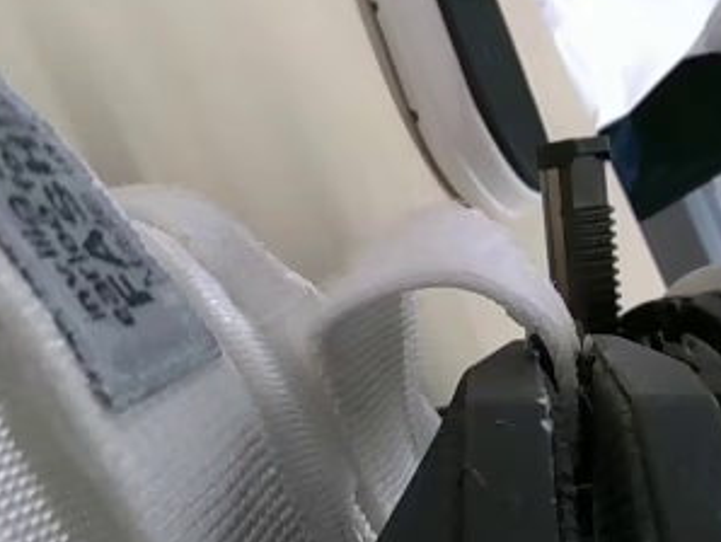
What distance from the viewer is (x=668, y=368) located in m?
0.09

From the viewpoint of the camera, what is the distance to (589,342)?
0.10 m

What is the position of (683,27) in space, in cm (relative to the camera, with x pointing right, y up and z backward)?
(37.3, 28.1, -106.6)

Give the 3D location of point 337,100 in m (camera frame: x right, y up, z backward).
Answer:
(-0.006, 0.051, -0.290)

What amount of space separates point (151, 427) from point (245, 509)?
1.3 centimetres

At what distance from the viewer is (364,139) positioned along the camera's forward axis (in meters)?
0.29

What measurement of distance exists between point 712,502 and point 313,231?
0.18 metres

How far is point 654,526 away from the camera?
64 mm

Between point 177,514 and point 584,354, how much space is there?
0.04 meters

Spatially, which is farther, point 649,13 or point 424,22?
point 649,13

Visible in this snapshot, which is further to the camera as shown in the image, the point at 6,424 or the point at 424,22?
the point at 424,22

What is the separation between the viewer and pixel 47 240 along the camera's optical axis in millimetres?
76

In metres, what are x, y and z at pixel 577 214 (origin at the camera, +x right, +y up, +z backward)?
(0.041, 0.011, -0.176)

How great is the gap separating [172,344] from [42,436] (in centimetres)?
1.6

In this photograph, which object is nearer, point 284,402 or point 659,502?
point 659,502

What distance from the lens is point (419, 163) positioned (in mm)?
329

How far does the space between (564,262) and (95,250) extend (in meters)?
0.12

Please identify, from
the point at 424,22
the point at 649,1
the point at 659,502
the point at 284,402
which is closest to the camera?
the point at 659,502

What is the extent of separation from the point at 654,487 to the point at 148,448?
0.04m

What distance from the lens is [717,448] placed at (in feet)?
0.23

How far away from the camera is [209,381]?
86mm

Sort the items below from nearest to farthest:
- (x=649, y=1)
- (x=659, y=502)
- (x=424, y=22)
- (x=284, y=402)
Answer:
1. (x=659, y=502)
2. (x=284, y=402)
3. (x=424, y=22)
4. (x=649, y=1)

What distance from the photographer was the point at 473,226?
10.8cm
